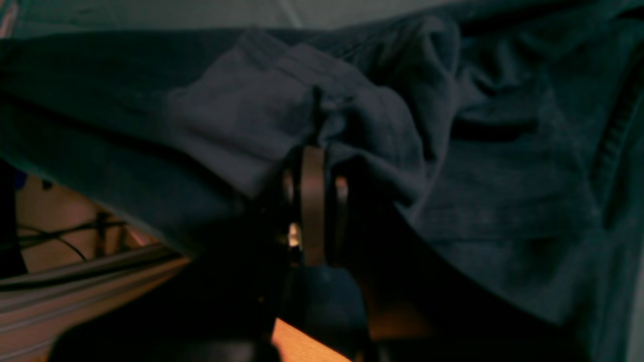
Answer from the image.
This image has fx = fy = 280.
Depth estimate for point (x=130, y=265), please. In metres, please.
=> 0.31 m
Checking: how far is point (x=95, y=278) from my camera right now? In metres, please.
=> 0.29 m
